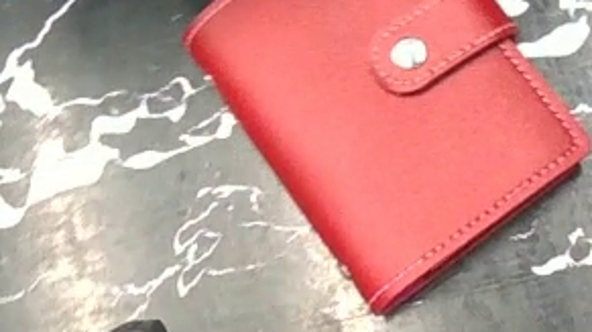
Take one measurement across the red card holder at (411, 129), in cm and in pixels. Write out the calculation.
Real size ≈ 8.0 cm
Edge pixels: (278, 173), (503, 12)
Size in pixels = sqrt((503 - 278)^2 + (173 - 12)^2) = 277 px
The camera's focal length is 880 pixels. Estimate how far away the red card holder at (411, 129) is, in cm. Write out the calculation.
Distance = focal length * real size / size in pixels = 880 * 8.0 / 277 = 25.4 cm
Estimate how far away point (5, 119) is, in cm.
28.6
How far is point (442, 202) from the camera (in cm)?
24.7
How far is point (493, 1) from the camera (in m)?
0.257
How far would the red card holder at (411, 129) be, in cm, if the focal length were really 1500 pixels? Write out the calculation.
Distance = focal length * real size / size in pixels = 1500 * 8.0 / 277 = 43.3 cm
